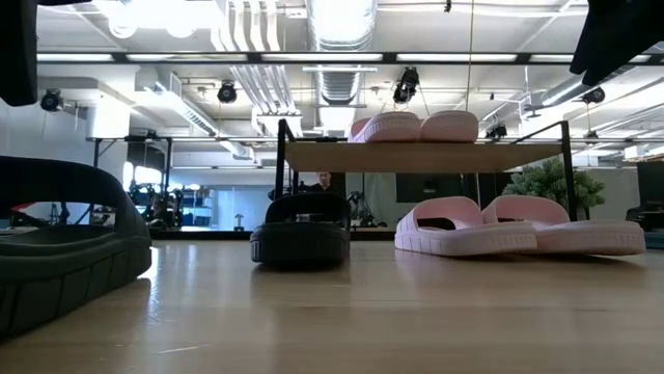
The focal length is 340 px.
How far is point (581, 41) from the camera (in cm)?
32.7
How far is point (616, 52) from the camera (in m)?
0.348
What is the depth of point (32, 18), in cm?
17.3
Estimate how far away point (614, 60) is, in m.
0.348
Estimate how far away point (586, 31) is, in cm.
32.2
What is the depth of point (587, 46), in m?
0.324
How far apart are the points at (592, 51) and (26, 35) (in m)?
0.430
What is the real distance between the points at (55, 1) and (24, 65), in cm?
9.3
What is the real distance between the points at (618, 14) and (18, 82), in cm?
44.6
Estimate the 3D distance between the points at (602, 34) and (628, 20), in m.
0.020
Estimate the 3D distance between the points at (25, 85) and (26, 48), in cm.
1.8
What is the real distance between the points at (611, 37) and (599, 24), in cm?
1.9
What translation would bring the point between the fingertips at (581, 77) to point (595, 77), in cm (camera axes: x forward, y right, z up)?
0.7, 1.9, 0.2
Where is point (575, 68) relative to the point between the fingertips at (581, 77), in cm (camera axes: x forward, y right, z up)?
-1.6, -1.8, 0.4
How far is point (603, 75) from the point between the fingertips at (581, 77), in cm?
2.6
